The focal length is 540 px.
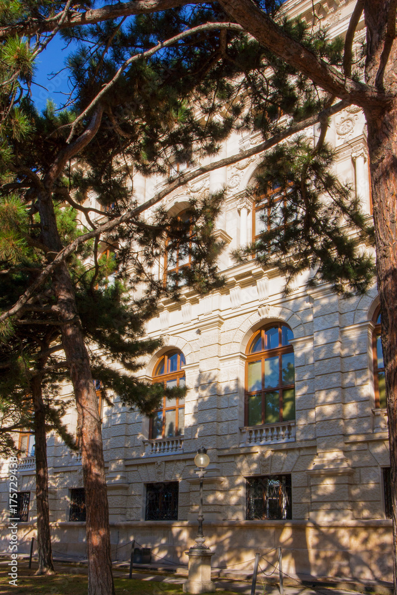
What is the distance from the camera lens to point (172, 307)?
19969mm

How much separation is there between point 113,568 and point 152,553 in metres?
1.44

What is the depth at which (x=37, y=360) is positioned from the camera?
1290 cm

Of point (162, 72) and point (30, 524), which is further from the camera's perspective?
point (30, 524)

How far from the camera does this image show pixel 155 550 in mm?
17094

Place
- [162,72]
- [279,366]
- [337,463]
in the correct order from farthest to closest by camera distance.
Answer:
[279,366], [337,463], [162,72]

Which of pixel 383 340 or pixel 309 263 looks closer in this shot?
pixel 383 340

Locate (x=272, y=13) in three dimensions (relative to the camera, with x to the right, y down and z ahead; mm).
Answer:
(1292, -4976, 9469)

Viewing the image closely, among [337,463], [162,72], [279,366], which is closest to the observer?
[162,72]

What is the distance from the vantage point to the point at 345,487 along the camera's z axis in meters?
13.0

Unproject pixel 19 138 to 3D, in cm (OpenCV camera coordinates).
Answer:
(-278, -247, 841)

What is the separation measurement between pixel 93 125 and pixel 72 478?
16478mm

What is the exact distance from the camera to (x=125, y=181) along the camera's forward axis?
12.0 m

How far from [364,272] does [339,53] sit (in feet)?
12.5

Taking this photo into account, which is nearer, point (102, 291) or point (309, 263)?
point (309, 263)

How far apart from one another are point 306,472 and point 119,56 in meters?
10.8

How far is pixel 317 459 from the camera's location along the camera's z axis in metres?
13.8

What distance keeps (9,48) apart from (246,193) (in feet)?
15.8

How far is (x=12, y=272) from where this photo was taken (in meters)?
9.92

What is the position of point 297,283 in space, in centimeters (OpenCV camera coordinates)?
(296, -42, 1619)

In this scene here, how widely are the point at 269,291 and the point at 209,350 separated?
2824 millimetres

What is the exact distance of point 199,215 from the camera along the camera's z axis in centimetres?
1134

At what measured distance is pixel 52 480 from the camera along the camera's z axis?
75.4ft
